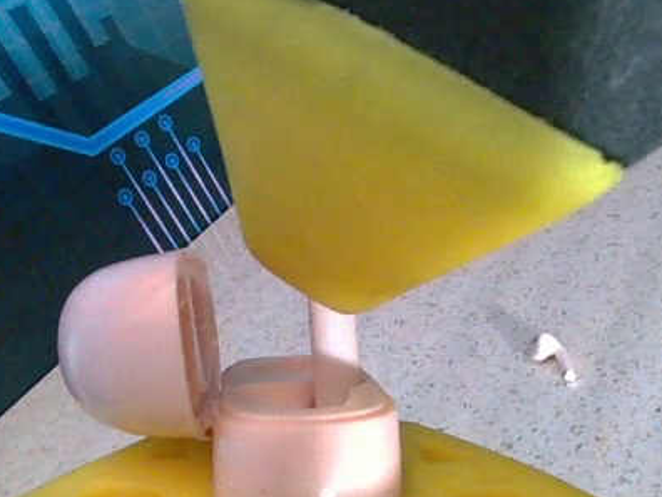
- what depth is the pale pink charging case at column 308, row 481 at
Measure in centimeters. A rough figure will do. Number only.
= 6
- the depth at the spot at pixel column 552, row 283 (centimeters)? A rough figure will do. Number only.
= 39
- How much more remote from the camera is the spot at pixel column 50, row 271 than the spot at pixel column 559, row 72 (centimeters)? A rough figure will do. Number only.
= 57
